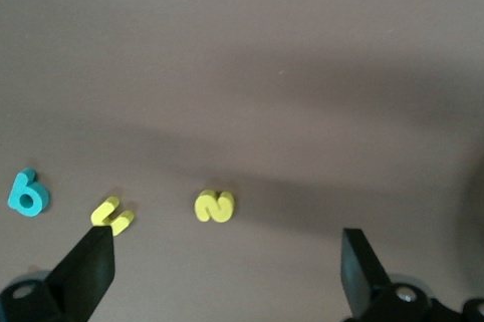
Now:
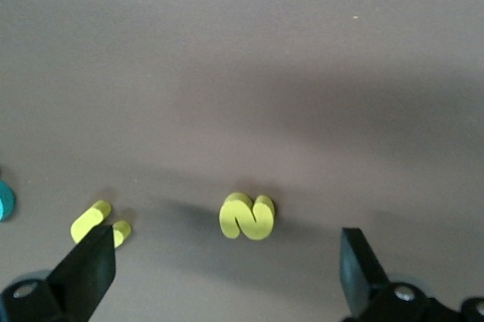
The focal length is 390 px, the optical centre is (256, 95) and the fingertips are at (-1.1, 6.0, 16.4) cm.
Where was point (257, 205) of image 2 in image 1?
[220, 198]
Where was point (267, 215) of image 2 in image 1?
[227, 204]
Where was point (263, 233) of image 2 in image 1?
[226, 217]
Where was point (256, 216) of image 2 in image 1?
[221, 205]
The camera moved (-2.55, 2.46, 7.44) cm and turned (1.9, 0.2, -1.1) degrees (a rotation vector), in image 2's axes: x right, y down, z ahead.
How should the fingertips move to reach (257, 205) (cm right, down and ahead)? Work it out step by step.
In image 1: (220, 198)
Lens distortion: small
Corrected for the turn = (220, 198) rotated by (-1.9, -0.2, 1.1) degrees = (216, 211)
Parallax in x = 216 - 257 = -41 px
Pixels from centre = 216 - 256 = -40 px
Depth = (focal length · move right - pixels from centre · move ahead) / parallax = (390 · (-2.55) - (-40) · 7.44) / (-41) = (-994.5 - (-297.6)) / (-41) = -696.9 / (-41) = 17.0 cm
Right of the camera = (x - centre x) · depth / focal length = (257 - 256) · 17.0 / 390 = 0.0 cm
Down from the camera = (y - centre y) · depth / focal length = (205 - 95) · 17.0 / 390 = 4.8 cm
Offset = (right, down, depth) - fingertips = (0.0, 4.8, 17.0) - (-1.1, 6.0, 16.4) = (1.1, -1.2, 0.6) cm
Between the fingers? maybe
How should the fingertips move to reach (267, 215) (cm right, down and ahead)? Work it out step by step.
In image 1: (227, 204)
Lens distortion: small
Corrected for the turn = (227, 204) rotated by (-1.9, -0.2, 1.1) degrees = (223, 218)
Parallax in x = 223 - 267 = -44 px
Pixels from centre = 223 - 256 = -33 px
Depth = (focal length · move right - pixels from centre · move ahead) / parallax = (390 · (-2.55) - (-33) · 7.44) / (-44) = (-994.5 - (-245.52)) / (-44) = -748.98 / (-44) = 17.0 cm
Right of the camera = (x - centre x) · depth / focal length = (267 - 256) · 17.0 / 390 = 0.5 cm
Down from the camera = (y - centre y) · depth / focal length = (215 - 95) · 17.0 / 390 = 5.2 cm
Offset = (right, down, depth) - fingertips = (0.5, 5.2, 17.0) - (-1.1, 6.0, 16.4) = (1.6, -0.8, 0.6) cm
Between the fingers? maybe
